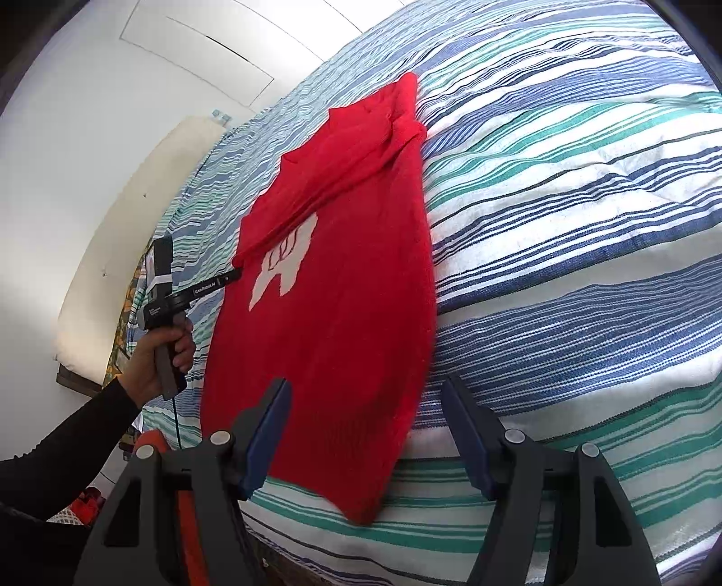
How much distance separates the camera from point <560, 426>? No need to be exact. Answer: 9 cm
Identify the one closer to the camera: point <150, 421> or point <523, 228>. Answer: point <523, 228>
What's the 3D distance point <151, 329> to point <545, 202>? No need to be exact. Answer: 43 cm
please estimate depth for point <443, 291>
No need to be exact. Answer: 15 cm
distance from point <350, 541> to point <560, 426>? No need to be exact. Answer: 12 cm
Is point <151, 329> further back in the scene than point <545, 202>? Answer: yep
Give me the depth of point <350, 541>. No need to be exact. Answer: 12 cm
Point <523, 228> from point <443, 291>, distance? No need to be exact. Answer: 6 cm
